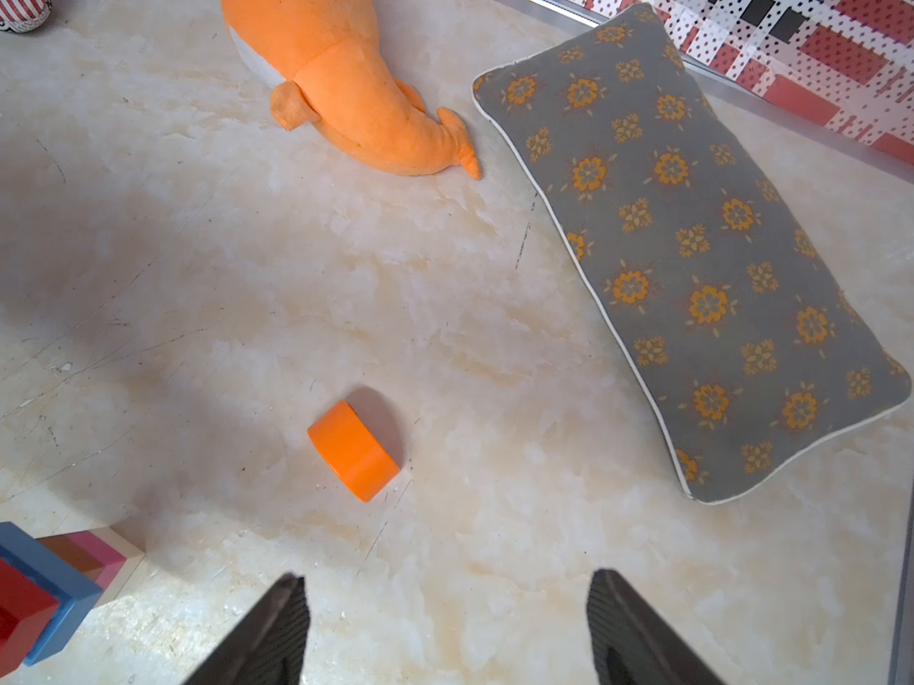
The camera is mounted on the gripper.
Query: Which is closer to the end-of-arm tool, the orange cap or the orange plush whale?
Result: orange cap
Query: Tell me the distance between the camera and the grey flowered cushion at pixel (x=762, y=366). (Unit: centimeters) A rough figure will do. Leave out the unit.
Result: 28
Query: what's the side-to-side gap from the fingers to the grey flowered cushion
(Unit: centimeters) A rough figure will do. Leave out the unit. Use signs: + is left.
Result: -21
